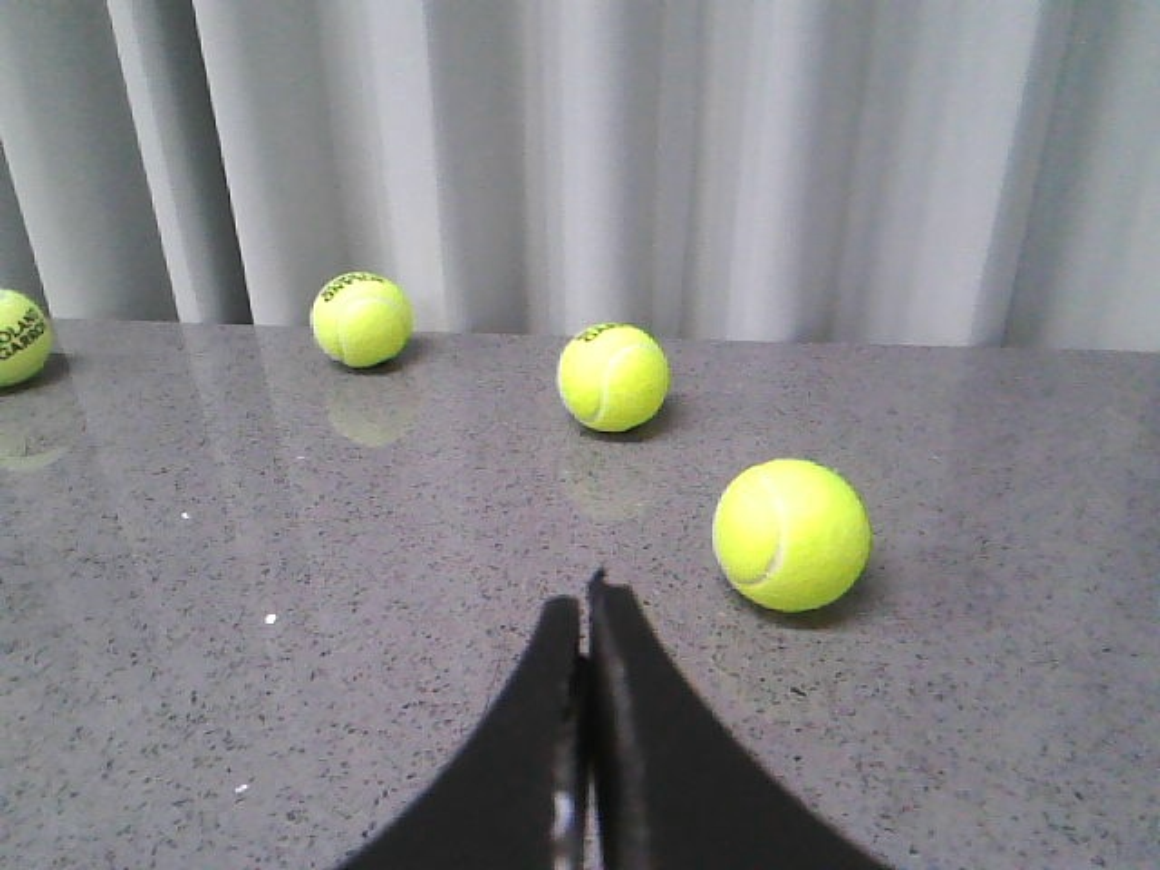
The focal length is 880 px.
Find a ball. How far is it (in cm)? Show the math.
Location: (791, 524)
Edge pixels: (713, 535), (870, 535)
Size in pixels = 870 - 713 = 157 px
True size ≈ 6.6 cm
Depth = focal length × true size / size in pixels = 880 × 6.6 / 157 = 37.0 cm
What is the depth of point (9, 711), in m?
0.35
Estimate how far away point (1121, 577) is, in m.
0.41
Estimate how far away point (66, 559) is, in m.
0.44
